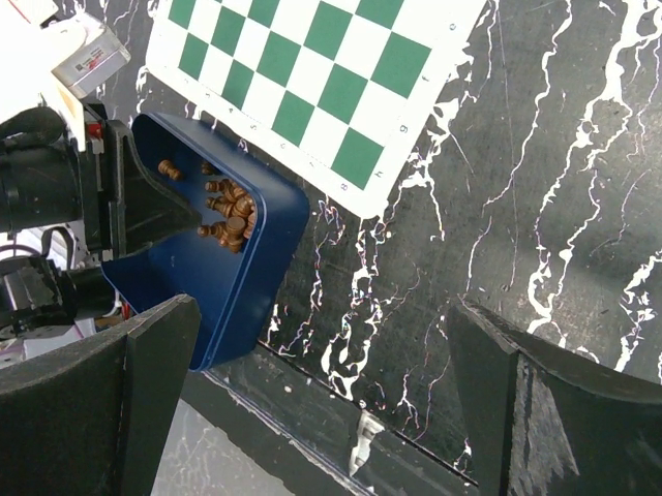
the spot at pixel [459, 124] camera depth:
30.1 centimetres
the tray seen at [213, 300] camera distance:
46.1 centimetres
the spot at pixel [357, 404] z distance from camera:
37.1 centimetres
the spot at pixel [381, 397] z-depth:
35.7 centimetres
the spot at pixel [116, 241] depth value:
32.7 centimetres
